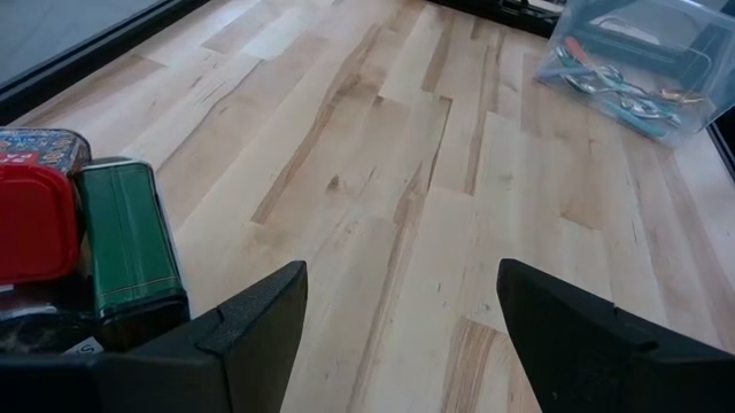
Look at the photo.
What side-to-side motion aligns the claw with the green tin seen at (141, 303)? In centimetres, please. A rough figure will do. left 9 centimetres
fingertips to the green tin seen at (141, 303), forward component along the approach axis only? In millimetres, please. 19 millimetres
